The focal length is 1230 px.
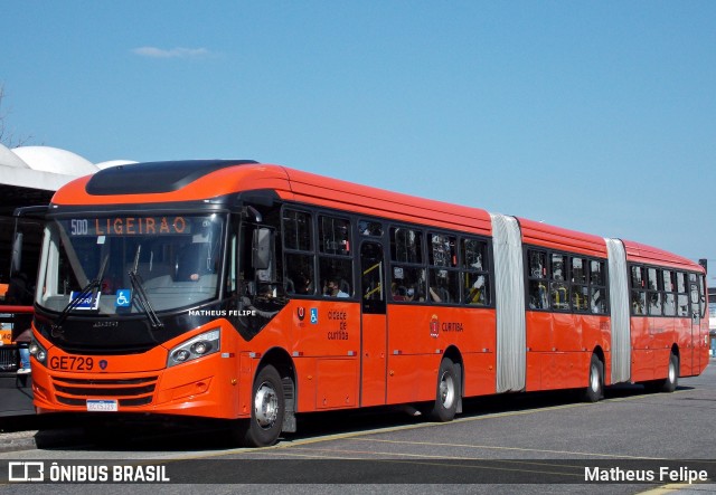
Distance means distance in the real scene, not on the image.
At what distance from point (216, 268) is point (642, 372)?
16452 millimetres

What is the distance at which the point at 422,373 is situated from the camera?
59.6 ft

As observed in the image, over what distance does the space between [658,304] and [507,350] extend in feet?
29.0

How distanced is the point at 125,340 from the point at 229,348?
3.60ft

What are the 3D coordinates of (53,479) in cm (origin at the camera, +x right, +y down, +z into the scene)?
(-266, 203, 1074)

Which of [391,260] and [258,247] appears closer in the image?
[258,247]

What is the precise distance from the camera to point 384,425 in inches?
707

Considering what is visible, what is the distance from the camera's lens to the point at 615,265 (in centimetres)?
2662

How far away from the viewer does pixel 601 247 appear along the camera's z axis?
2603cm

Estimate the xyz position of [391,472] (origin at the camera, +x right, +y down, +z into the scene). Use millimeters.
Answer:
(306, 2086, 11414)

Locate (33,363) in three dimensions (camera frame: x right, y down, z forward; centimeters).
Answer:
(-358, 128, 1355)

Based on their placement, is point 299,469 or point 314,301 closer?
point 299,469

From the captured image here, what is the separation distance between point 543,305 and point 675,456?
9.65 metres

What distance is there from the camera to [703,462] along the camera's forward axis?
12781mm

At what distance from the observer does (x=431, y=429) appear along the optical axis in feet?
56.0

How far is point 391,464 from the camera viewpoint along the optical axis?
12102mm

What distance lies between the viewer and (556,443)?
14797mm

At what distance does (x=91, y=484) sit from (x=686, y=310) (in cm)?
2251

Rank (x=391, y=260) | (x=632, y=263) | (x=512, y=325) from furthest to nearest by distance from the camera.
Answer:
(x=632, y=263)
(x=512, y=325)
(x=391, y=260)

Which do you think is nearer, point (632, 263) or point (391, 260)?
point (391, 260)

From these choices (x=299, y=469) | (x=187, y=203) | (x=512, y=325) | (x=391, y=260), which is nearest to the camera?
(x=299, y=469)

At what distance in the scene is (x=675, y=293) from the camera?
29828mm

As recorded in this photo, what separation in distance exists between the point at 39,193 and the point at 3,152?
490 cm
